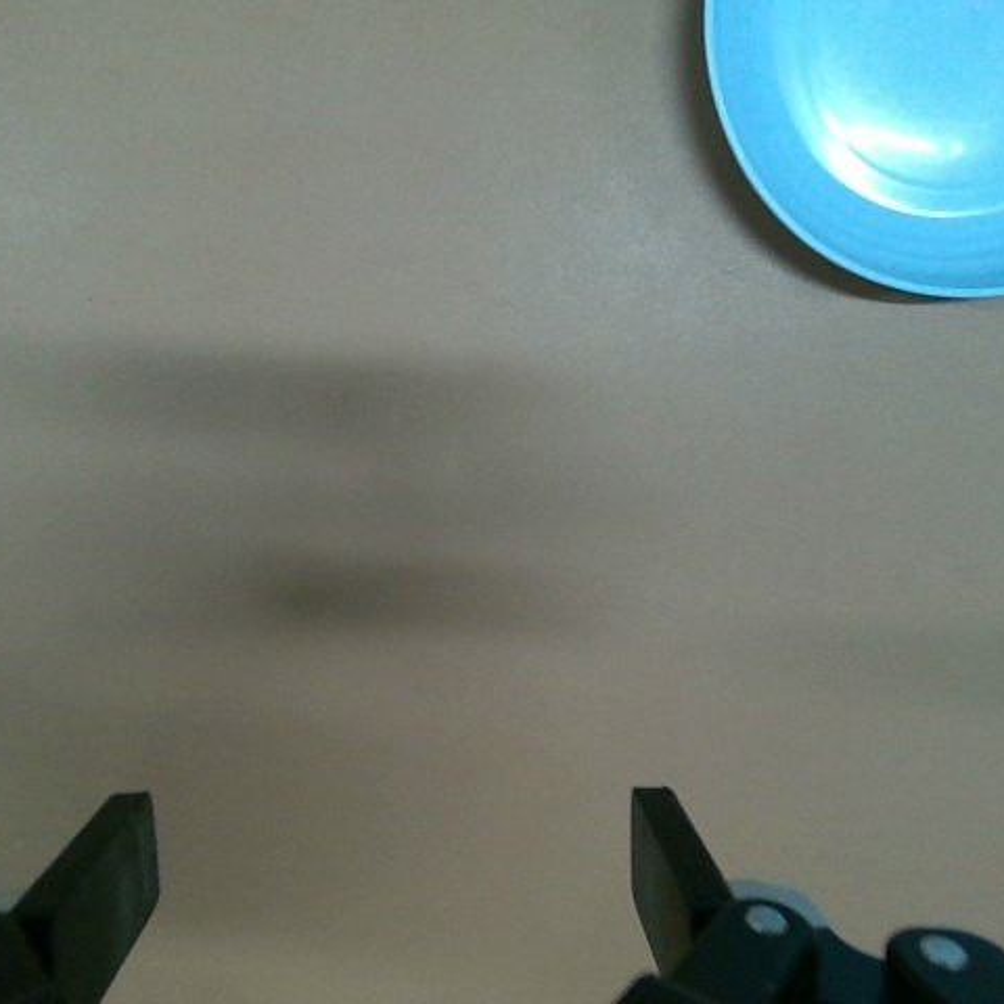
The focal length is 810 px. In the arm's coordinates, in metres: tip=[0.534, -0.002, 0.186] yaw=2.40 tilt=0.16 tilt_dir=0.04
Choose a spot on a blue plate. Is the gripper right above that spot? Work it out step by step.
Blue plate: pixel (927, 147)
Going straight down, the gripper lands at: (466, 546)
Offset right in the picture: about 0.170 m
Offset up in the picture: about 0.155 m
Picture right, in the arm's axes = (cos(yaw), sin(yaw)) = (cos(2.40), sin(2.40)) = (-0.737, 0.675)
Picture up, in the arm's axes = (-sin(yaw), cos(yaw)) = (-0.675, -0.737)
Move = offset right * picture right + offset up * picture up = 0.170 * (-0.737, 0.675) + 0.155 * (-0.675, -0.737) = (-0.230, 0.001) m
Target = tip + move = (0.534, -0.002) + (-0.230, 0.001) = (0.304, -0.001) m
Distance to move = sqrt((-0.230)^2 + 0.001^2) = 0.230 m
Lined up (within 0.02 m)? 0.230 >= 0.02, so no
